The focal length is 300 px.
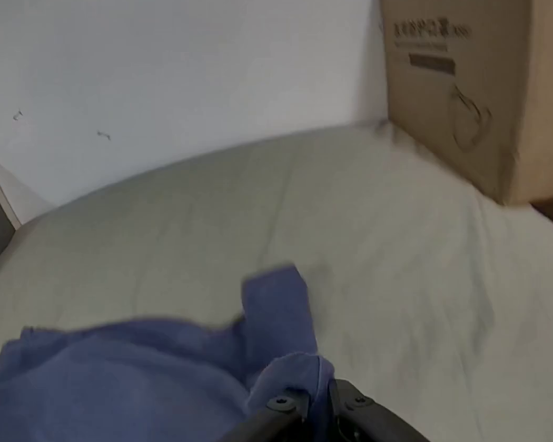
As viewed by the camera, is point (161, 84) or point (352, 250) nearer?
point (352, 250)

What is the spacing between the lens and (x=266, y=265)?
15.76 inches

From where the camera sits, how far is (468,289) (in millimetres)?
285

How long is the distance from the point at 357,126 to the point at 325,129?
0.097 metres

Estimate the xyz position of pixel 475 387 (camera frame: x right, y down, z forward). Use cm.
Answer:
(17.2, 14.4, 19.4)

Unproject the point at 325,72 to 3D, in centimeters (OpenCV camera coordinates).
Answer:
(13.4, -45.7, 84.2)

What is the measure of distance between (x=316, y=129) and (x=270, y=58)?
26.4 centimetres

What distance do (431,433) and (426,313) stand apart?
13.1 cm

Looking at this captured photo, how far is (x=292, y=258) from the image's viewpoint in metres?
0.402

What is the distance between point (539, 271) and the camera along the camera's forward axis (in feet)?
0.895

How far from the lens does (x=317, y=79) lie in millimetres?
854

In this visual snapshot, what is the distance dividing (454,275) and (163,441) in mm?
357

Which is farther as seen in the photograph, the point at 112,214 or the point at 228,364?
the point at 112,214

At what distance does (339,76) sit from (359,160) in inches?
14.95

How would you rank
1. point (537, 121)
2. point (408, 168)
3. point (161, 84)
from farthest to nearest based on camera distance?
point (161, 84), point (408, 168), point (537, 121)

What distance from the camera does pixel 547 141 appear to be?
328 millimetres

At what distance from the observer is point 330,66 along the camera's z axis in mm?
832

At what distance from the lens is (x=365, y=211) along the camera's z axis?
461mm

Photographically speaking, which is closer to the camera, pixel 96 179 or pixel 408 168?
pixel 408 168

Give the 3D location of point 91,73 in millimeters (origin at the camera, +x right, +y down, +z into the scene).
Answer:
(-598, -476, 782)

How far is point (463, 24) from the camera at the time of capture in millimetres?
391

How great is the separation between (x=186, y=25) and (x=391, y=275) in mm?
862

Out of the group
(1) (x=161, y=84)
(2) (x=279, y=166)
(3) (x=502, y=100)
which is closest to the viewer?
(3) (x=502, y=100)
